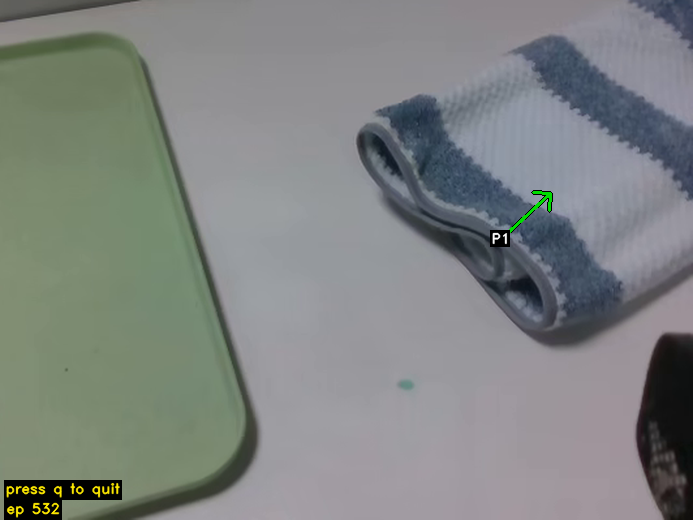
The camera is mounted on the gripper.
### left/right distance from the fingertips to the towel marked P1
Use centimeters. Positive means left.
-16.1

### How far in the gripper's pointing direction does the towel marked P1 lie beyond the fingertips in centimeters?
34.5

